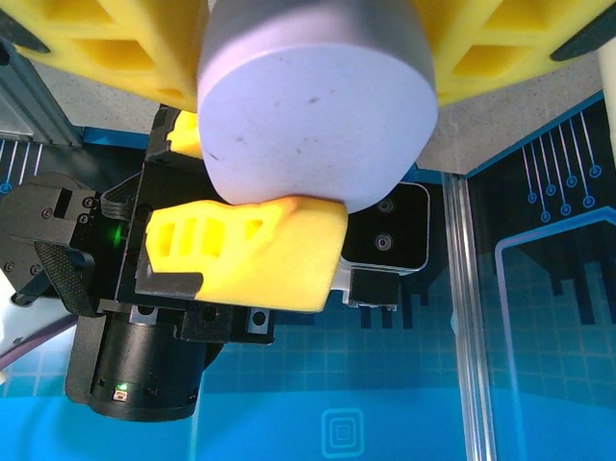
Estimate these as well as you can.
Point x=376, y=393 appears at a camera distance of 66.8cm.
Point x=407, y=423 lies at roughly 66.6cm from the camera.
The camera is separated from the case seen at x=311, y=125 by 5.9cm.
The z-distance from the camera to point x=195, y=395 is 20.9cm.
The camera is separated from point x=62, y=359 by 56.3cm.
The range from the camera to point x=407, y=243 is 16.9cm.
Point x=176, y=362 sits 19.6cm from the camera.
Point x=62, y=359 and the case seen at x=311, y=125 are 66.3cm apart.
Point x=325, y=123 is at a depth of 5.8cm.
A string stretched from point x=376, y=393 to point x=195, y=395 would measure 53.4cm.
